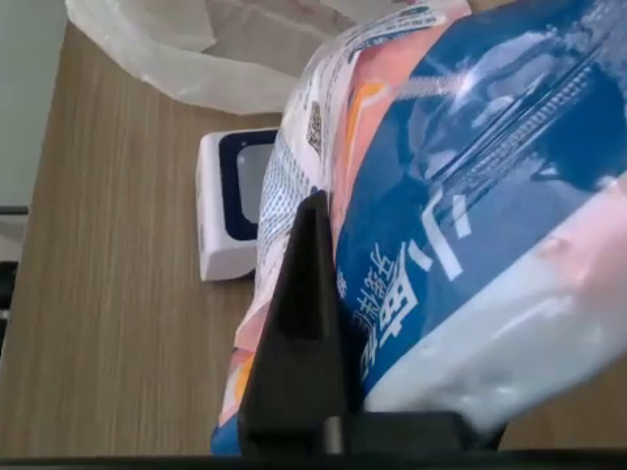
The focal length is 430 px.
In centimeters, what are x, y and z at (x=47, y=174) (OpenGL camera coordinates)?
(-20.7, 4.7, -32.4)

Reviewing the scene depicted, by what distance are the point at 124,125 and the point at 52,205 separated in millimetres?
91

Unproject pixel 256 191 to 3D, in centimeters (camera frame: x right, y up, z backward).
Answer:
(-4.1, 3.2, -30.6)

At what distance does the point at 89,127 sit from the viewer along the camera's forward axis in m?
0.349

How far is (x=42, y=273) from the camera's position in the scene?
28.9 cm

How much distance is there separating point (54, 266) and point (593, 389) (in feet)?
1.294

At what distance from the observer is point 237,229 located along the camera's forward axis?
291 millimetres

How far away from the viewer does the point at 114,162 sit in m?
0.341

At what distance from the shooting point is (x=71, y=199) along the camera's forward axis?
0.318 m

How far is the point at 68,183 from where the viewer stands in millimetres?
324

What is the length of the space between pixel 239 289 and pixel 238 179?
0.262 feet

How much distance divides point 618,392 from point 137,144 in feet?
1.372

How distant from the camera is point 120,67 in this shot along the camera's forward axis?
0.376 m

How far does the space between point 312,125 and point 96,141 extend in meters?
0.287

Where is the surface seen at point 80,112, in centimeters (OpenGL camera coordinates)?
(-19.7, 10.3, -35.4)

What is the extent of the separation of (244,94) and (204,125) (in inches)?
2.09

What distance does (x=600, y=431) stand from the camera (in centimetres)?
29.5

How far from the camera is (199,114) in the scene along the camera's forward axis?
0.378m
